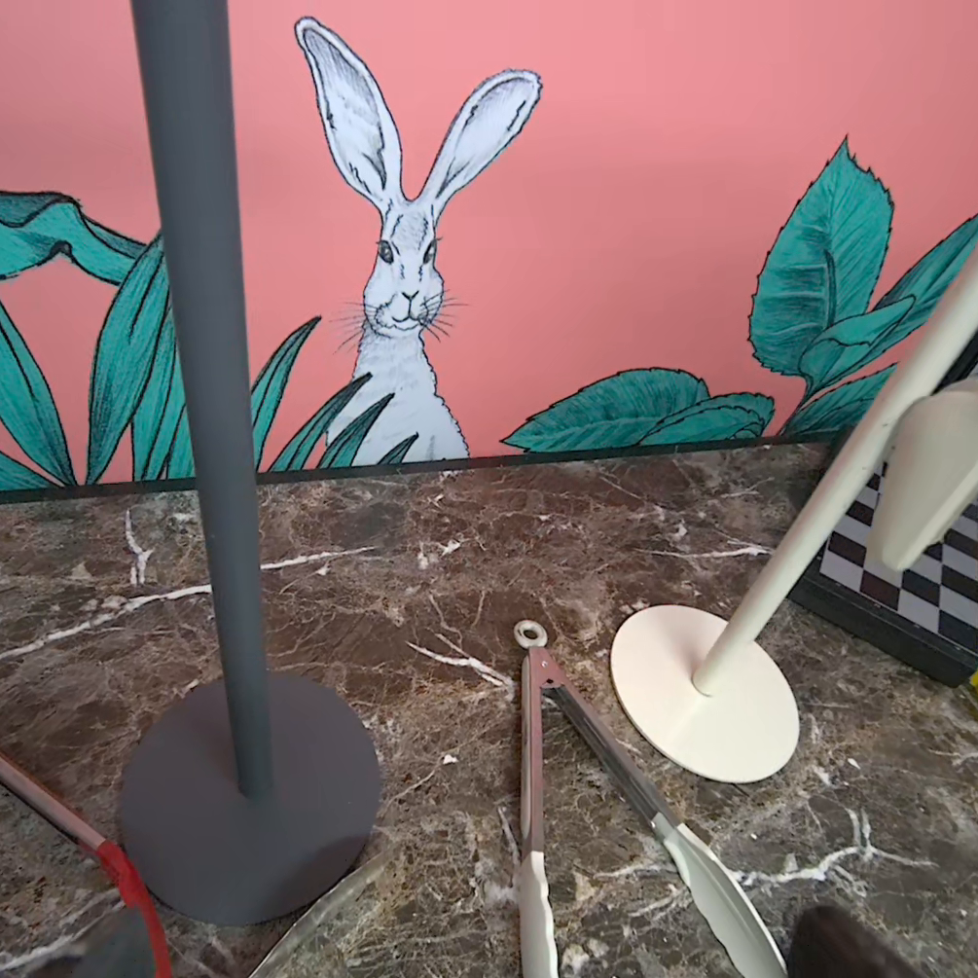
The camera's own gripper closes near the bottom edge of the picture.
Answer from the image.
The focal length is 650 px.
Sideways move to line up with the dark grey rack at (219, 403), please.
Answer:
My estimate is 69 mm left.
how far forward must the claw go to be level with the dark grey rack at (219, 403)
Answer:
Approx. 126 mm.
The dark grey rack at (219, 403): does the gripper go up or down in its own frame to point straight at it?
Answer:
Shift up.
